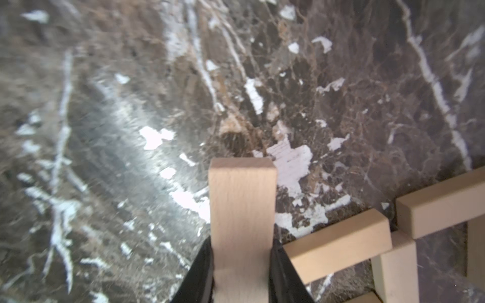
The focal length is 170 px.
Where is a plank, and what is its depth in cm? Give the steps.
Pixel: (241, 178)
Opposite edges: (210, 230), (273, 230)
Apparent span = 273 − 210 = 63 px
True span ≈ 2.7 cm
Depth = focal length × true span / apparent span = 170 × 2.7 / 63 = 7.3 cm
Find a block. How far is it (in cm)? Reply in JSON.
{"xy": [356, 239], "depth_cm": 12.9}
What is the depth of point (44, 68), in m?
0.095
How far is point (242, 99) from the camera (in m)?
0.108
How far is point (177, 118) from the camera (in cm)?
10.8
